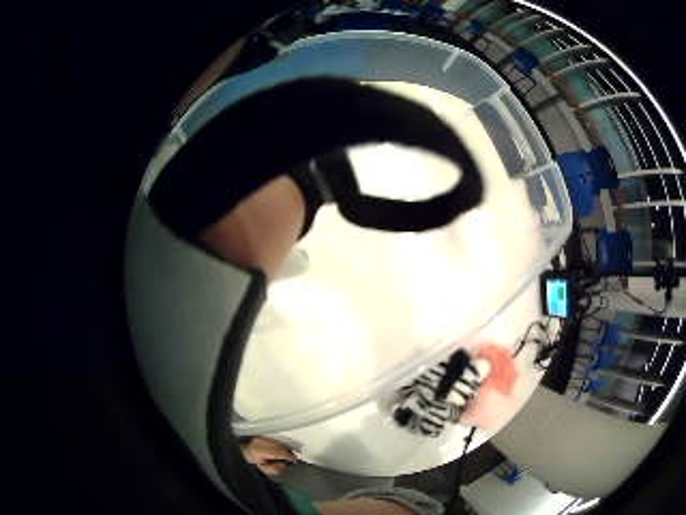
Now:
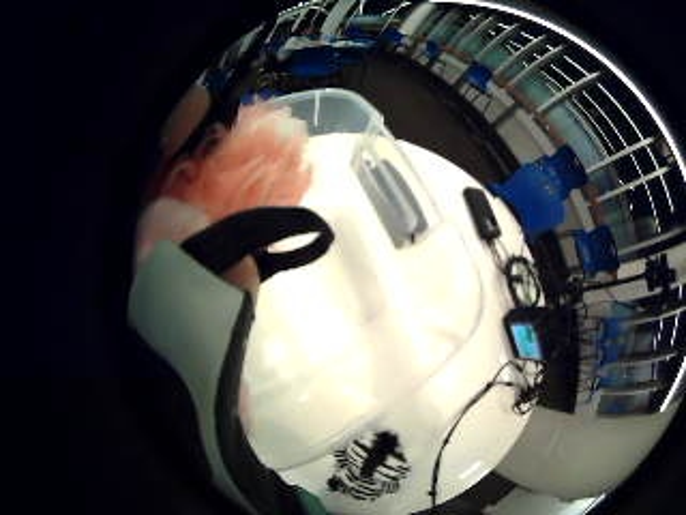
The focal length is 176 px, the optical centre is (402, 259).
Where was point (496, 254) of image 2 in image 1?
[541, 219]
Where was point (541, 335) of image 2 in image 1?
[570, 296]
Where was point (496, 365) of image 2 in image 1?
[531, 316]
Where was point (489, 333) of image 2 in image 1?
[531, 284]
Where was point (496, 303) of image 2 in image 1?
[537, 260]
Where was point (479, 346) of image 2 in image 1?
[523, 293]
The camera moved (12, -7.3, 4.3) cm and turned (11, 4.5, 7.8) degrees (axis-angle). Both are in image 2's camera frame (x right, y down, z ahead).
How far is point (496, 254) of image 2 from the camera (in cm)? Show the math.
Match in image 1: (541, 219)
Lens distortion: too large to triangulate
Estimated depth ≈ 40.5 cm
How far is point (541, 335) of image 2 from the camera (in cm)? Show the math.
Match in image 1: (570, 296)
Lens distortion: too large to triangulate
Estimated depth ≈ 27.3 cm
